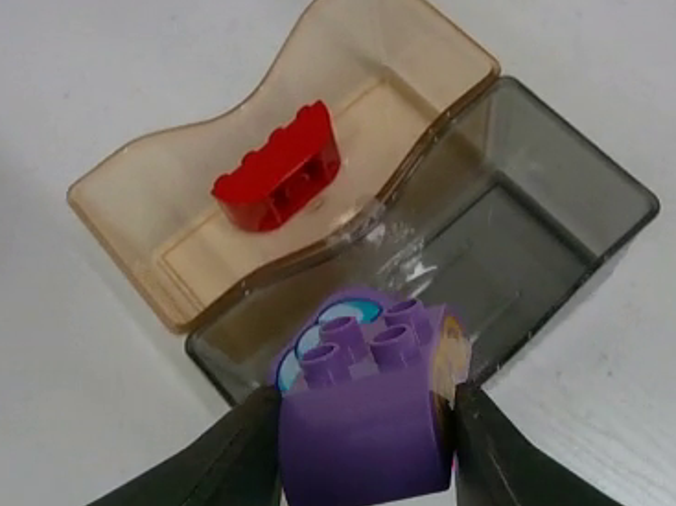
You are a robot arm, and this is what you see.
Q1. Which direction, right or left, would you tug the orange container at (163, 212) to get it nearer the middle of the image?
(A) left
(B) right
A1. (B) right

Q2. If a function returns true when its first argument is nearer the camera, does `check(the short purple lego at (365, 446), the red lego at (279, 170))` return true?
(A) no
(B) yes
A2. (B) yes

